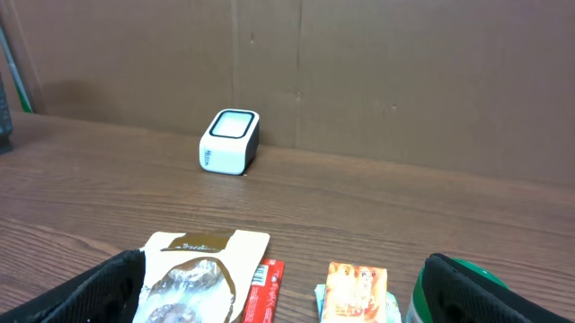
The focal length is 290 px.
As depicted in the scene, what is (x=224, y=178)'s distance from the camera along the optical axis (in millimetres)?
528

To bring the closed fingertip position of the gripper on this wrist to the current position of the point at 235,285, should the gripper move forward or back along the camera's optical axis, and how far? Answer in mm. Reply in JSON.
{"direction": "forward", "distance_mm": 192}

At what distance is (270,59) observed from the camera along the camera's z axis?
596mm

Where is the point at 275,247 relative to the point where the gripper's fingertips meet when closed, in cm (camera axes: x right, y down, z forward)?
(-1.2, 7.5, 27.3)

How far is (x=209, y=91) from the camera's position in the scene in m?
0.67

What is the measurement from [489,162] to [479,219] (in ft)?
0.58

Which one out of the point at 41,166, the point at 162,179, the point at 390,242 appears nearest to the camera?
the point at 390,242

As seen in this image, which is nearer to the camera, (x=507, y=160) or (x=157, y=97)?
(x=507, y=160)

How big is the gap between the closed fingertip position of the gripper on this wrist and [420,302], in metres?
0.17

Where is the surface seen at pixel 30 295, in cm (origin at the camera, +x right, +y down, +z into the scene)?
(-25.8, 13.8, 29.4)

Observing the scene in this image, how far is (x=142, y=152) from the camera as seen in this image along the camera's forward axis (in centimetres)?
61.7

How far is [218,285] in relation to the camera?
0.28 metres

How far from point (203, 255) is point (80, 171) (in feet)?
1.23

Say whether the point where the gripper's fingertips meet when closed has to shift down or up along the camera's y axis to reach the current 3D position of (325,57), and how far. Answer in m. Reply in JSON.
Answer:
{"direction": "up", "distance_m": 0.234}

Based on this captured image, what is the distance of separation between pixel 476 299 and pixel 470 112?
55.4 centimetres

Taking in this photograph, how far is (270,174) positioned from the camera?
0.54 m

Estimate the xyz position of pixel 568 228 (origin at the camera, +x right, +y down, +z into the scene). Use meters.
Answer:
(0.409, 0.098, 0.418)

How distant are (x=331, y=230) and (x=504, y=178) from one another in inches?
15.38

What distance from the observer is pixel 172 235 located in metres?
0.37

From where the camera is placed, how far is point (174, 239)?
35.7 centimetres

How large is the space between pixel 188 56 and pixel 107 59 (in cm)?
23.8

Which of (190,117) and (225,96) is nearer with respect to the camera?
(225,96)

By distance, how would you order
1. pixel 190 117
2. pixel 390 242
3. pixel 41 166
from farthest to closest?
pixel 190 117 > pixel 41 166 > pixel 390 242

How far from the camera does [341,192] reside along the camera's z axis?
493mm

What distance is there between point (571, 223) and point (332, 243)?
14.38 inches

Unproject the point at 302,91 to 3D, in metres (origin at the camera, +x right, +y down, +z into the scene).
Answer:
(0.036, -0.142, 0.603)
